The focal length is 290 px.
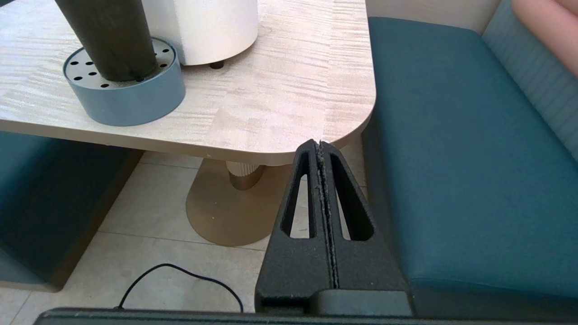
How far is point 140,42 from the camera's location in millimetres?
299

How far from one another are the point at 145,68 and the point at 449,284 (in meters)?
0.627

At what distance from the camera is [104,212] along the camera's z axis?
101.9cm

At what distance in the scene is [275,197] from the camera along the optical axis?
43.80 inches

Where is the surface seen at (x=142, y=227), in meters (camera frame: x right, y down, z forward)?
(-0.523, 0.222, 1.020)

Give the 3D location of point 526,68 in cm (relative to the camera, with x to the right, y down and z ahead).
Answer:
(83.0, -33.7, 103.6)

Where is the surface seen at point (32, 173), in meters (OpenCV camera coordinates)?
(-0.624, 0.023, 0.698)

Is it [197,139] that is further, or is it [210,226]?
[210,226]

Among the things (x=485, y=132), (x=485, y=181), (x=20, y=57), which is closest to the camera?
(x=20, y=57)

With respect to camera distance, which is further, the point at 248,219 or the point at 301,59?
the point at 248,219

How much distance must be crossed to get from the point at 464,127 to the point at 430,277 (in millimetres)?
476

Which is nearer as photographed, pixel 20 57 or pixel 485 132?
pixel 20 57

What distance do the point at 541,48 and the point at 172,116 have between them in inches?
47.55

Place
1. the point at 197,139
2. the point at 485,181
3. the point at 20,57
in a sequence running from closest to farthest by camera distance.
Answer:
1. the point at 197,139
2. the point at 20,57
3. the point at 485,181

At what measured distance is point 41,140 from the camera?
2.398ft

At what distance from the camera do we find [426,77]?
3.261 ft

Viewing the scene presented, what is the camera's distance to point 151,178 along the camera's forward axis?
115.5cm

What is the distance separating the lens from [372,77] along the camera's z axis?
1.417ft

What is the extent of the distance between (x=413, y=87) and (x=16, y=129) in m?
0.968

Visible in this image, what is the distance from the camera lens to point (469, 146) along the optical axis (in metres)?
0.786

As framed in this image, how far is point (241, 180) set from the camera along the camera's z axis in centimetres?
108.9

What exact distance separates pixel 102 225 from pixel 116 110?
0.894 meters

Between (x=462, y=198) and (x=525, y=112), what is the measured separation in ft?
1.560
